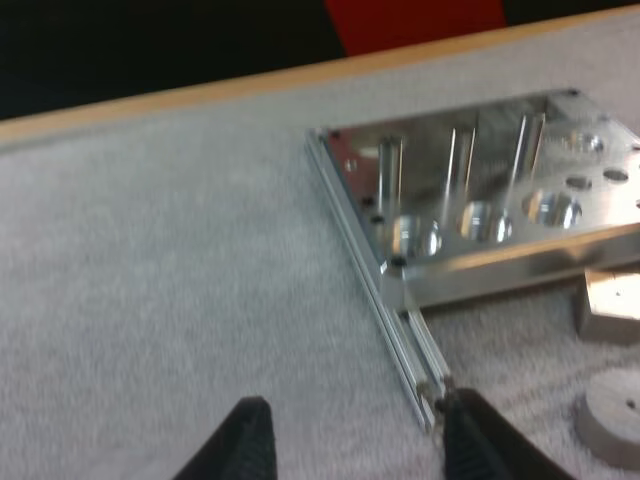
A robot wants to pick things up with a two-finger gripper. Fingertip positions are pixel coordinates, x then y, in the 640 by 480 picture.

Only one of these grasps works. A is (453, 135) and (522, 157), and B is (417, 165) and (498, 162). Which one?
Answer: B

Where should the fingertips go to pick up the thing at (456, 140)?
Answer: [[433, 164], [484, 168]]

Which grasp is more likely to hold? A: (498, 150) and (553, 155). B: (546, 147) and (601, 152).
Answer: A

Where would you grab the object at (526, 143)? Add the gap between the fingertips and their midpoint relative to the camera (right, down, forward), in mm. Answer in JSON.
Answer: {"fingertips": [[483, 142], [568, 163]], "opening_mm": 64, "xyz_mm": [145, -74, 461]}

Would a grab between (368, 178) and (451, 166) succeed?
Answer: No

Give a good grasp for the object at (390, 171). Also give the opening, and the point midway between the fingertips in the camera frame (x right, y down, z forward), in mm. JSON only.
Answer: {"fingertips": [[363, 176], [416, 177]], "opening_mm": 38, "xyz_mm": [42, -54, 446]}

